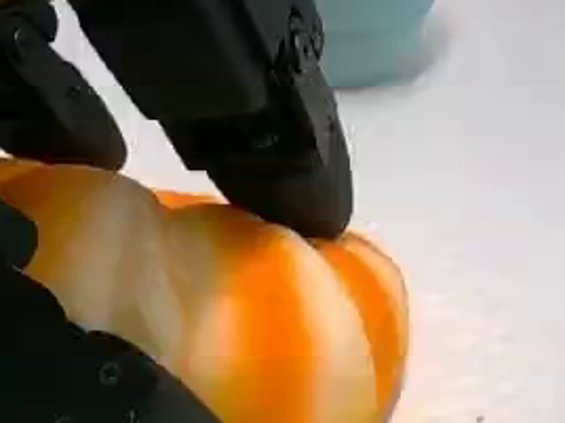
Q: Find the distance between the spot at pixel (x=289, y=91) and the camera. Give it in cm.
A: 12.9 centimeters.
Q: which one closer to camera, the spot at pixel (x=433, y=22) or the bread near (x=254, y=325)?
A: The bread near (x=254, y=325).
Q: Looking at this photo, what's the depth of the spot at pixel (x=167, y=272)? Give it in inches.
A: 5.1 inches.
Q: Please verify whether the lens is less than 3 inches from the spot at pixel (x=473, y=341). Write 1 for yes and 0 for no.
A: 0
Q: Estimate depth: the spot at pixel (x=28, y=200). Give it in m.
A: 0.122 meters.
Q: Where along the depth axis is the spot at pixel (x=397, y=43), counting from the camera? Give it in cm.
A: 27.6 centimeters.
